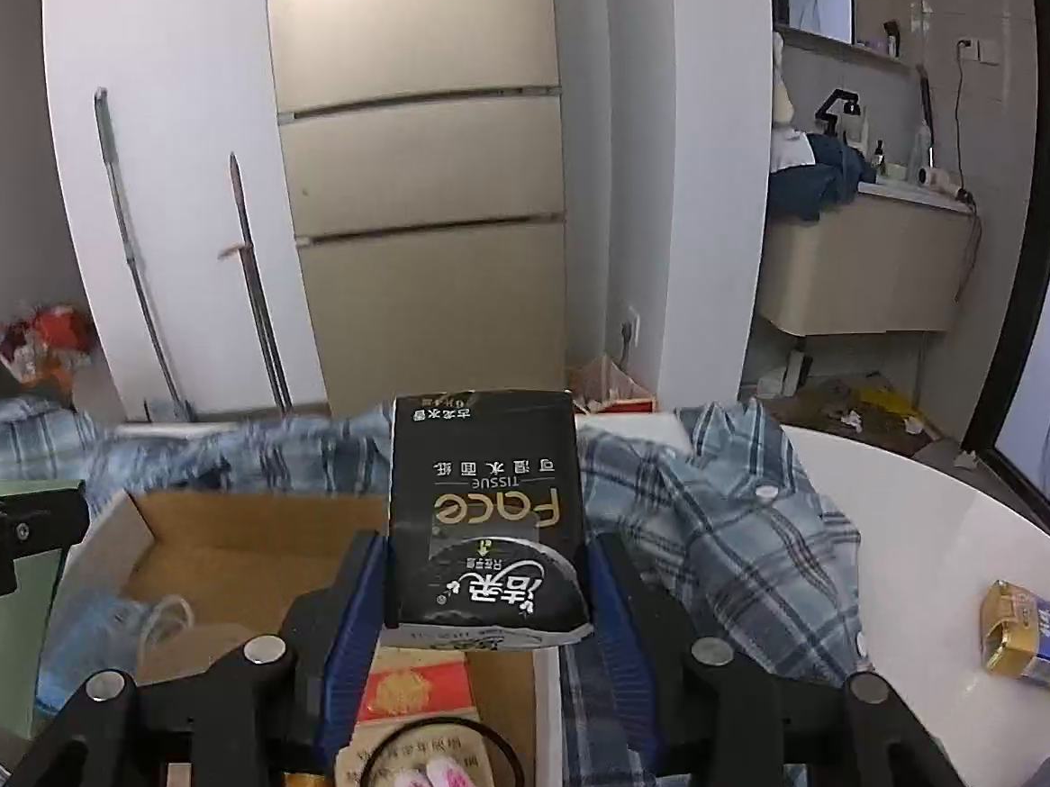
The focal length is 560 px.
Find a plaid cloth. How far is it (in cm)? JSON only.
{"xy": [764, 572], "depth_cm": 20.5}
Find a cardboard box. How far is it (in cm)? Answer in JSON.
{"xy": [239, 556], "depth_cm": 28.2}
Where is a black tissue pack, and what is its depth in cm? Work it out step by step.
Location: (484, 499)
Endpoints: (389, 517), (583, 521)
Apparent size = sqrt((583 - 389)^2 + (521 - 517)^2) = 194 px
True size: about 4.4 cm
Distance = focal length * true size / apparent size = 560 * 4.4 / 194 = 12.7 cm
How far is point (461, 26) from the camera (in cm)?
80.7
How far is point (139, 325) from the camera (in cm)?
155.3
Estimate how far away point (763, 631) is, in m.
0.181
